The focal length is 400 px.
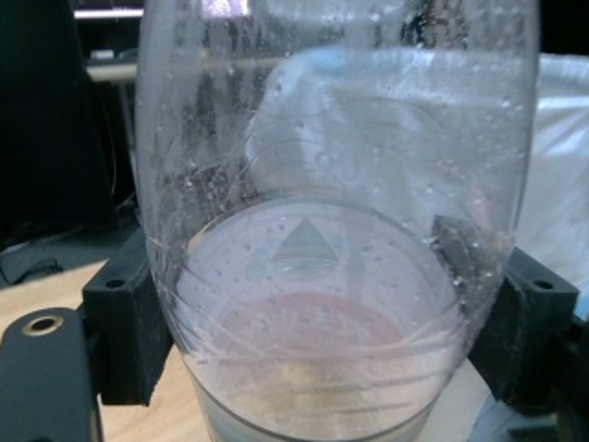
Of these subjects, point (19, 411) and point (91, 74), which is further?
point (91, 74)

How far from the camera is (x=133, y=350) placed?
70mm

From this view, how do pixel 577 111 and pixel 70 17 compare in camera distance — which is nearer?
pixel 577 111

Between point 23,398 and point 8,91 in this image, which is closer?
point 23,398

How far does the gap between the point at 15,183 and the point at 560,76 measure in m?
1.796

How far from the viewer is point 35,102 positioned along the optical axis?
1.361 metres

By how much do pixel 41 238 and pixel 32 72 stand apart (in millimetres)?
725

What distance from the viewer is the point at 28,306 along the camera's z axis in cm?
40.2

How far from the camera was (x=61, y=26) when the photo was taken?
4.059 feet

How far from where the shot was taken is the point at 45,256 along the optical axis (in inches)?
61.70

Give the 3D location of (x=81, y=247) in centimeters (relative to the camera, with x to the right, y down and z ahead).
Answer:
(-90.2, 11.3, 163.7)

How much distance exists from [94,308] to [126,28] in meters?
1.667

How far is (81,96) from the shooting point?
1.349 m

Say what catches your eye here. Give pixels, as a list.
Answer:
- wet bottle (332, 166)

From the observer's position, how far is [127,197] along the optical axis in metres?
1.796

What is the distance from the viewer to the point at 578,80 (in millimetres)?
268

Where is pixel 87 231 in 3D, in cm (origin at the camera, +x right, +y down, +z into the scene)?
(-93.9, 4.6, 175.3)

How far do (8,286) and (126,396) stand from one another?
1688mm
